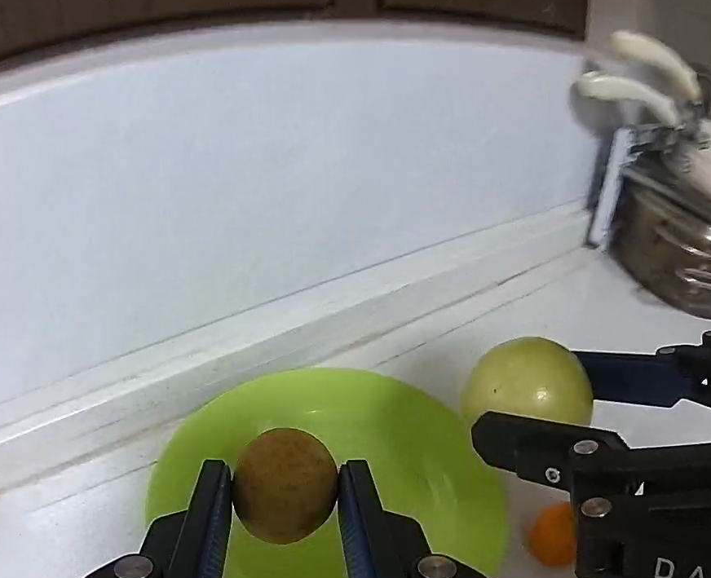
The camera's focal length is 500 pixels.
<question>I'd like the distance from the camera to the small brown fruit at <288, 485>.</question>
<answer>About 0.110 m.</answer>
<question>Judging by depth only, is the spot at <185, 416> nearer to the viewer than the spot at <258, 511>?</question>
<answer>No.</answer>
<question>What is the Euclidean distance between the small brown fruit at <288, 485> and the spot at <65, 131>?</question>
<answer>About 0.220 m.</answer>
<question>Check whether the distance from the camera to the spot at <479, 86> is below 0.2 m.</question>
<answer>No.</answer>
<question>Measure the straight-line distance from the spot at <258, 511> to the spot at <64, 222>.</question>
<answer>About 0.216 m.</answer>
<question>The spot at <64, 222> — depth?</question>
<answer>About 0.245 m.</answer>
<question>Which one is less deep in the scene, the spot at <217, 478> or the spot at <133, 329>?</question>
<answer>The spot at <217, 478>.</answer>
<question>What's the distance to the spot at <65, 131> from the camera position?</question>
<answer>About 0.223 m.</answer>
